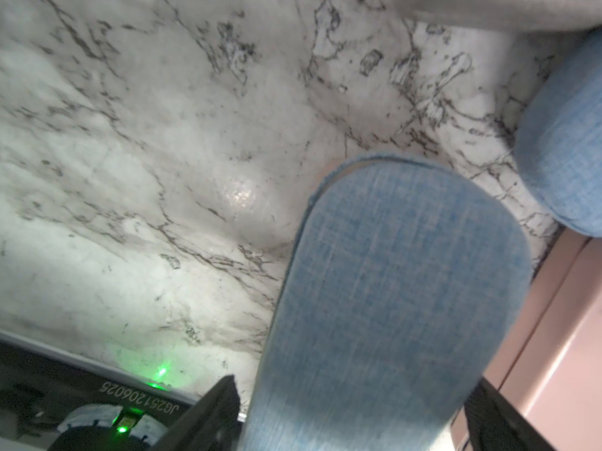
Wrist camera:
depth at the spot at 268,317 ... 150 mm
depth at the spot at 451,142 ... 104 mm
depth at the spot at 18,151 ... 133 mm
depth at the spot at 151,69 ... 112 mm
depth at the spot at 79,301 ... 162 mm
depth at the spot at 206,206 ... 130 mm
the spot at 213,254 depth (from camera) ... 140 mm
